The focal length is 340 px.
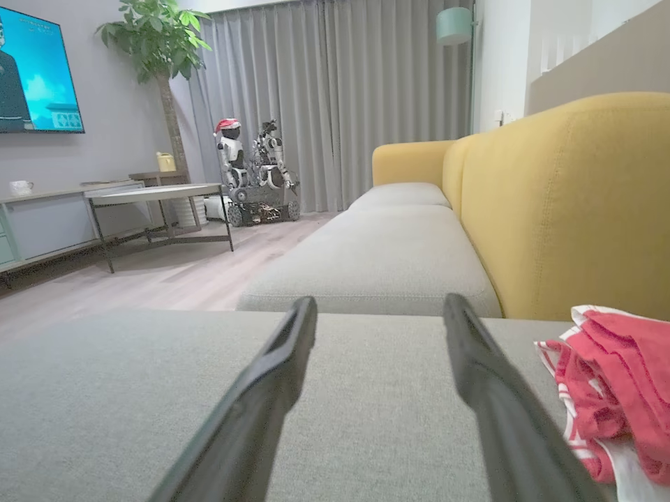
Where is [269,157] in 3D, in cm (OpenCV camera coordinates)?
(-64.1, -92.5, 360.5)

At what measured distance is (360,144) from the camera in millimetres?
3778

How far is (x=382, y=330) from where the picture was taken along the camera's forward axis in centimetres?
43.8

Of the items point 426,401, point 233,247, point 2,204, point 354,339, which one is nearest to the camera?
point 426,401

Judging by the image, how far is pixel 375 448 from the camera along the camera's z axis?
0.825ft

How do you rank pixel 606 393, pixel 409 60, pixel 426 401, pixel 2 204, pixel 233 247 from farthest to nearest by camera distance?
pixel 409 60, pixel 233 247, pixel 2 204, pixel 426 401, pixel 606 393

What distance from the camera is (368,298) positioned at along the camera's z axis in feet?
2.218

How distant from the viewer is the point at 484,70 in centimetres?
275.4

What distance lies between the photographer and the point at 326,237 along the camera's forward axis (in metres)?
1.075

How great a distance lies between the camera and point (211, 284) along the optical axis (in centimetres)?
184.9

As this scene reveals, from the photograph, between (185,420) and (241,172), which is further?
(241,172)

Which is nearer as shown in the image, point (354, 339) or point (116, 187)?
point (354, 339)

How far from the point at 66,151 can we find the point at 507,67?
9.745 feet

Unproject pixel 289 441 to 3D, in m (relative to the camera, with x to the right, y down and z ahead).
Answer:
(-0.037, 0.154, 0.271)

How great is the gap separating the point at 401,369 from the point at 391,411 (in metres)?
0.061

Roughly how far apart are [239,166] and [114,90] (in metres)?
1.184

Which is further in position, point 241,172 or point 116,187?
point 241,172

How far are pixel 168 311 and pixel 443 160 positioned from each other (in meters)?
2.524

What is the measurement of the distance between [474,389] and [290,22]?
13.999ft

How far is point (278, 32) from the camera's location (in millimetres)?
3689

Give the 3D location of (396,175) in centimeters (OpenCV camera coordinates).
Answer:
(52.8, -64.0, 293.9)

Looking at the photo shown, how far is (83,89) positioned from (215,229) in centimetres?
137.8

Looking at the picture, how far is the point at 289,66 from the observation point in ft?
12.286
